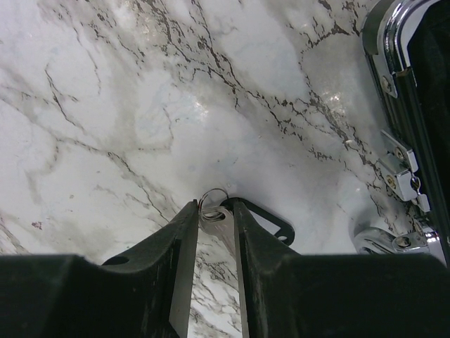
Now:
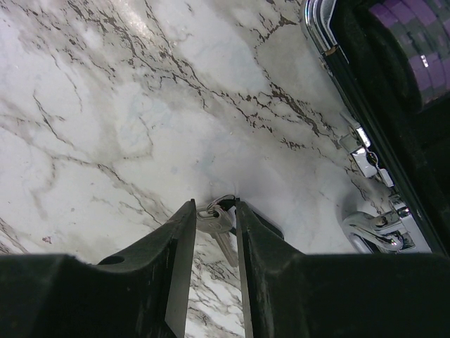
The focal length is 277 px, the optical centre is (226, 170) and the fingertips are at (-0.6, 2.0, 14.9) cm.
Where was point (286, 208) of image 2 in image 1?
[301, 216]
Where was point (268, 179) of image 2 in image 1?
[289, 187]
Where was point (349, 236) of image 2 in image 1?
[359, 249]
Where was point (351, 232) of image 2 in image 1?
[363, 246]
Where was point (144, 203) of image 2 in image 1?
[153, 197]
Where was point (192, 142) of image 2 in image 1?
[216, 141]
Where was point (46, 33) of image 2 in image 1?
[71, 3]
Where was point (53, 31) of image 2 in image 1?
[80, 2]
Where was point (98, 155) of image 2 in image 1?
[110, 142]
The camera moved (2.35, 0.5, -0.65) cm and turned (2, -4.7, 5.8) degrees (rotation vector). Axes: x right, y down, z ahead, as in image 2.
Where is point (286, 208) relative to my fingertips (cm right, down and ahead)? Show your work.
Same point in image 1: (301, 216)
Lens distortion: small
Corrected for the turn = (301, 216) rotated by (-2, 4.7, -5.8) degrees = (331, 218)
Parallax in x = 331 − 286 = 45 px
Pixels from centre = 331 − 226 = 105 px
Depth = (focal length × move right − pixels from centre × move ahead) ÷ parallax = (277 × 2.35 − 105 × (-0.65)) ÷ 45 = (650.95 − (-68.25)) ÷ 45 = 719.2 ÷ 45 = 16.0 cm
Right of the camera = (x − centre x) × depth ÷ focal length = (286 − 226) × 16.0 ÷ 277 = 3.5 cm
Down from the camera = (y − centre y) × depth ÷ focal length = (208 − 170) × 16.0 ÷ 277 = 2.2 cm
Offset = (right, down, depth) − fingertips = (3.5, 2.2, 16.0) − (-0.6, 2.0, 14.9) = (4.1, 0.2, 1.1) cm
Would closing now pinch that exact spot? maybe
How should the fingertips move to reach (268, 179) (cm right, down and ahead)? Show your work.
Same point in image 1: (289, 187)
Lens distortion: small
Corrected for the turn = (289, 187) rotated by (-2, 4.7, -5.8) degrees = (315, 189)
Parallax in x = 315 − 268 = 47 px
Pixels from centre = 315 − 226 = 89 px
Depth = (focal length × move right − pixels from centre × move ahead) ÷ parallax = (277 × 2.35 − 89 × (-0.65)) ÷ 47 = (650.95 − (-57.85)) ÷ 47 = 708.8 ÷ 47 = 15.1 cm
Right of the camera = (x − centre x) × depth ÷ focal length = (268 − 226) × 15.1 ÷ 277 = 2.3 cm
Down from the camera = (y − centre y) × depth ÷ focal length = (179 − 170) × 15.1 ÷ 277 = 0.5 cm
Offset = (right, down, depth) − fingertips = (2.3, 0.5, 15.1) − (-0.6, 2.0, 14.9) = (2.9, -1.5, 0.2) cm
Would closing now pinch that exact spot? maybe
